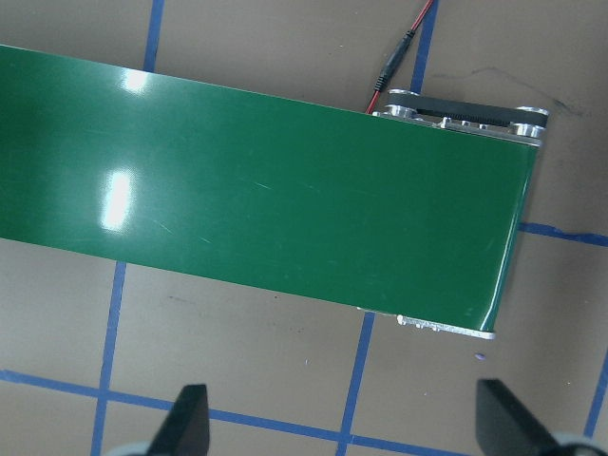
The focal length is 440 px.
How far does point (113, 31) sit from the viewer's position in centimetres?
39.2

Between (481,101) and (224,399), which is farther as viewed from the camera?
(224,399)

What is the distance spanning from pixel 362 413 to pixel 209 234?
0.238m

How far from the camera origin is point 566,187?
0.402m

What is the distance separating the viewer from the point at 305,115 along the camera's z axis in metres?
0.334

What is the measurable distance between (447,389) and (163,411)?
281 mm

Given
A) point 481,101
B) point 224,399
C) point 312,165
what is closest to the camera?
point 312,165

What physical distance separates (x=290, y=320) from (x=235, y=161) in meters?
0.168

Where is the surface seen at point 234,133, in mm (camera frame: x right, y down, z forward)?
(-57, -72, 337)

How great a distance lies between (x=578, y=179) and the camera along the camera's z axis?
40.1 cm

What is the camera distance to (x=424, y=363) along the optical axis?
42.5 cm

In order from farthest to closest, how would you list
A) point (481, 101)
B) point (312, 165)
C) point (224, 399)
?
1. point (224, 399)
2. point (481, 101)
3. point (312, 165)

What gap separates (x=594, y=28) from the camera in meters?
0.385

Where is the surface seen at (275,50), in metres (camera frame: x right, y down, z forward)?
(-0.028, -0.157, 0.392)

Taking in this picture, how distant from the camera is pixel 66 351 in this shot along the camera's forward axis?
431 mm

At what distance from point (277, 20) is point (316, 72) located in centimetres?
5.7

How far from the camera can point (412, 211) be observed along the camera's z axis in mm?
341

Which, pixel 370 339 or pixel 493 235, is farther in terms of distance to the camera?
pixel 370 339

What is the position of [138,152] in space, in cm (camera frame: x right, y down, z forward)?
(-13.1, -5.8, 34.0)

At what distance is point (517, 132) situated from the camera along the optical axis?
13.21 inches

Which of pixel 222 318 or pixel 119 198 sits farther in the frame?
pixel 222 318

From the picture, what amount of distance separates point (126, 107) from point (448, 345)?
0.353 metres

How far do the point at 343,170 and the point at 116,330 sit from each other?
27.2 centimetres
